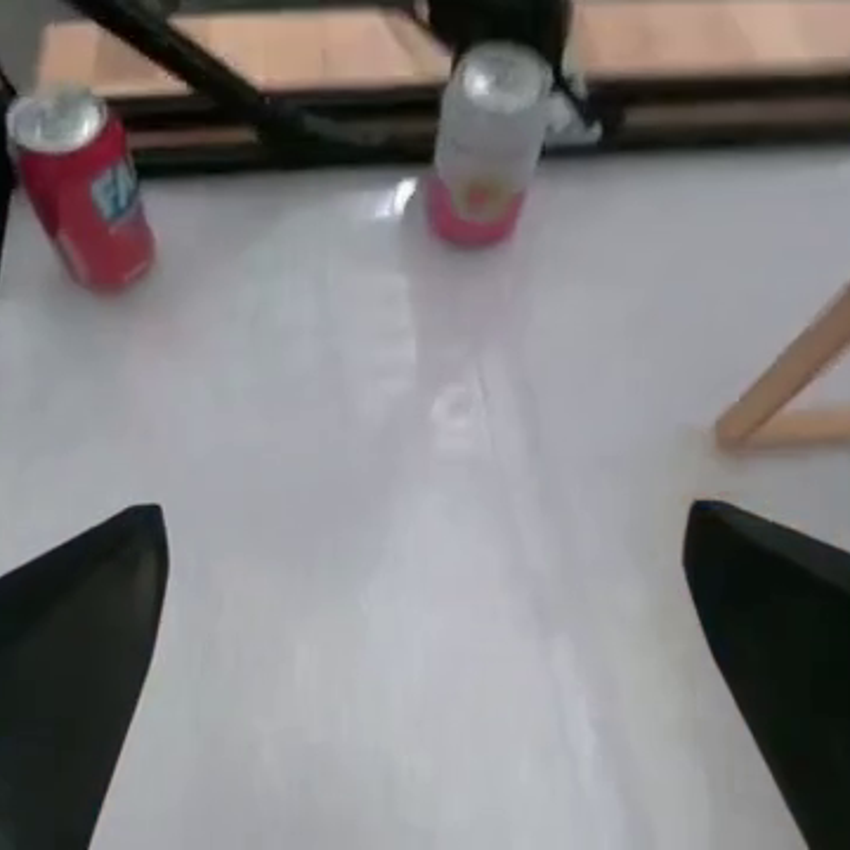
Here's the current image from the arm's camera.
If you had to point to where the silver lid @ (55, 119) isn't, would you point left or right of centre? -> right
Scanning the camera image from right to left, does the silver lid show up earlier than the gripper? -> no
